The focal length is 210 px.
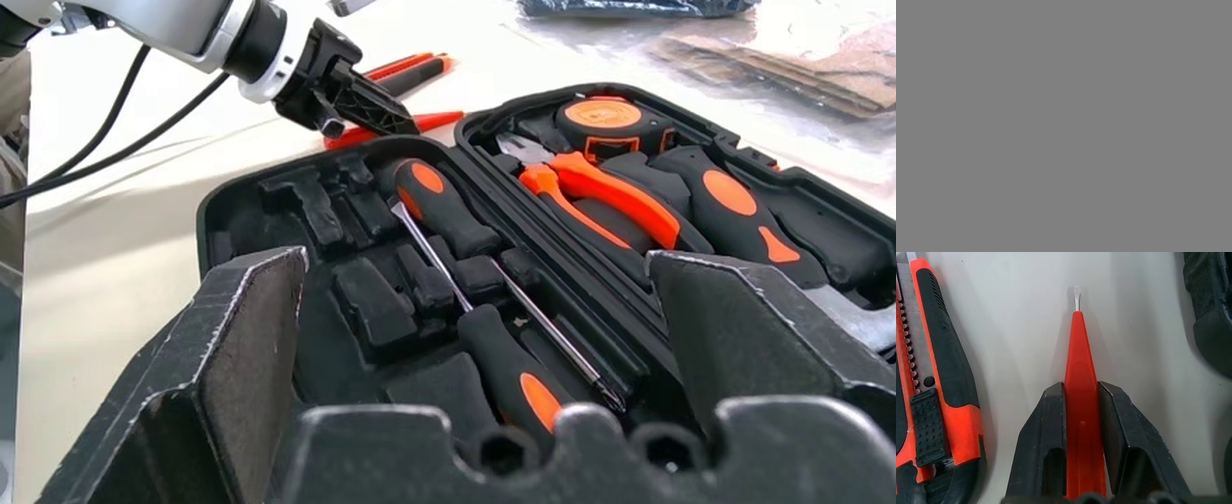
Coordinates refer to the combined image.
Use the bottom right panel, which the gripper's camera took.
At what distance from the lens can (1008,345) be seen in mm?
107

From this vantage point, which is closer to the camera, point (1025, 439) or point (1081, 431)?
point (1025, 439)

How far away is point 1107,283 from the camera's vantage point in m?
0.114

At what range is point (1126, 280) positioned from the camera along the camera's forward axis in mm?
114

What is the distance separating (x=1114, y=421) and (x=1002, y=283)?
0.095m

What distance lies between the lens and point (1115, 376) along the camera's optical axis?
0.339 ft

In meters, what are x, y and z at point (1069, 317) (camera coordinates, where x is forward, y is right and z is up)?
(0.110, 0.003, 0.033)

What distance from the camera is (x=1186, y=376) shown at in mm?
101

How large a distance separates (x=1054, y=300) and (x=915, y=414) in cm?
8.6

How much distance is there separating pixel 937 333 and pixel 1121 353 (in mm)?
89

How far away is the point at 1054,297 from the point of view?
113 mm

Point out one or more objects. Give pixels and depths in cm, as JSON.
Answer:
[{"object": "slim orange pen-like screwdriver", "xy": [1080, 357], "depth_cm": 9.4}]

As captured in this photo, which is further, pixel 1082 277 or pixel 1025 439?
pixel 1082 277

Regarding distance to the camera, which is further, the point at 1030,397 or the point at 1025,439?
the point at 1030,397

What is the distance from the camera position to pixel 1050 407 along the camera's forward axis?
0.073 metres

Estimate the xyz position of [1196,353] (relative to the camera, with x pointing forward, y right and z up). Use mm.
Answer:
(104, 67, 14)

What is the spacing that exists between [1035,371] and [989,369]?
0.023 metres

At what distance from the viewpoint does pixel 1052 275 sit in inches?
4.52
